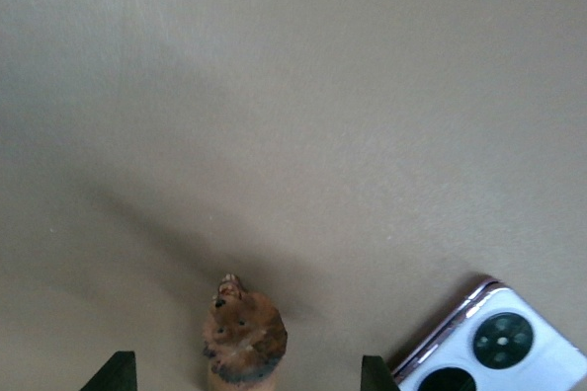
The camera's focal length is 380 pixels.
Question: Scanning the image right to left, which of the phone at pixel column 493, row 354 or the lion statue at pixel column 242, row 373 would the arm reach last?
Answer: The lion statue.

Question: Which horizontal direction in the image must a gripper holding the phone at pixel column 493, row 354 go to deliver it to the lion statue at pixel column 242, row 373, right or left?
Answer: Left.

